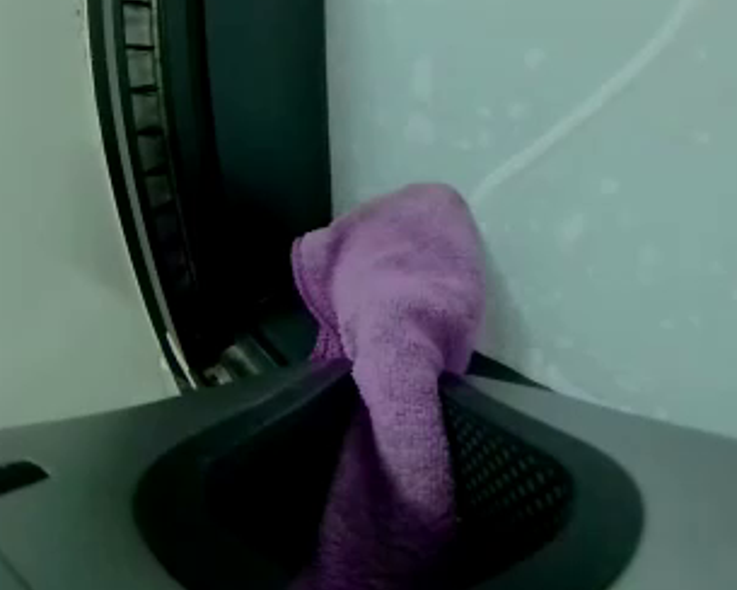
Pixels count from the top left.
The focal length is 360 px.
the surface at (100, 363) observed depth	238 millimeters
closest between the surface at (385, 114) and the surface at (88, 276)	The surface at (385, 114)
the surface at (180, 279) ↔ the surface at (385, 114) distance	111 millimeters
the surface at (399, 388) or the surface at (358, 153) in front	The surface at (399, 388)
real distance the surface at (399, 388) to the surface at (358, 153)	95 millimeters
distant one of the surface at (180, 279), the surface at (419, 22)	The surface at (180, 279)
